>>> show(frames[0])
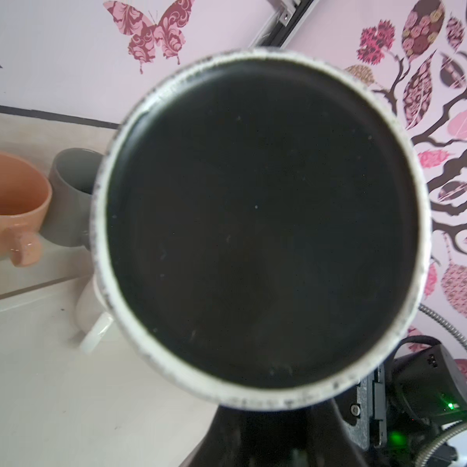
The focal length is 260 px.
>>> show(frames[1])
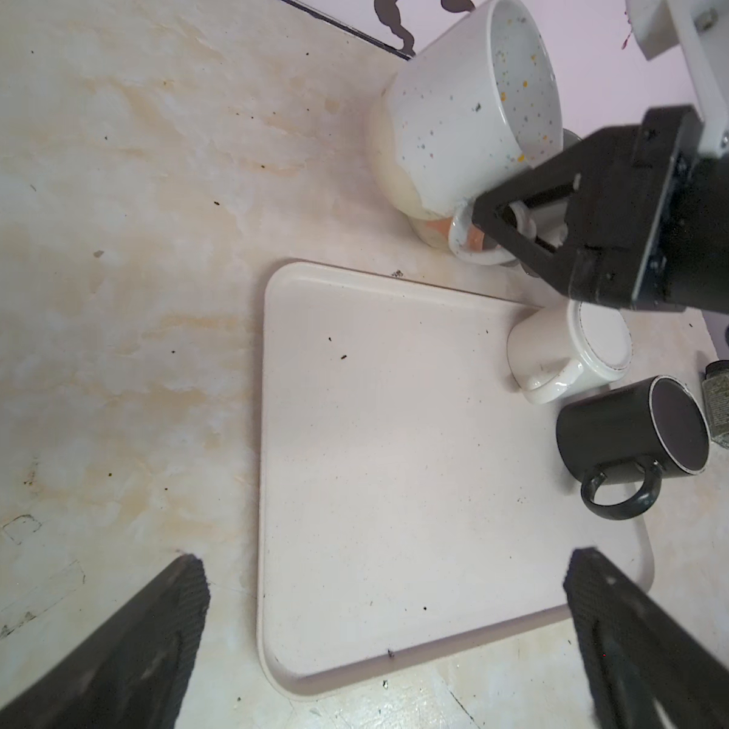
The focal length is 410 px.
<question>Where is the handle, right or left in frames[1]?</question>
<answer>right</answer>
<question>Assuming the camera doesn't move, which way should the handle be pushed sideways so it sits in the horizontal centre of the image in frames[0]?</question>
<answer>right</answer>
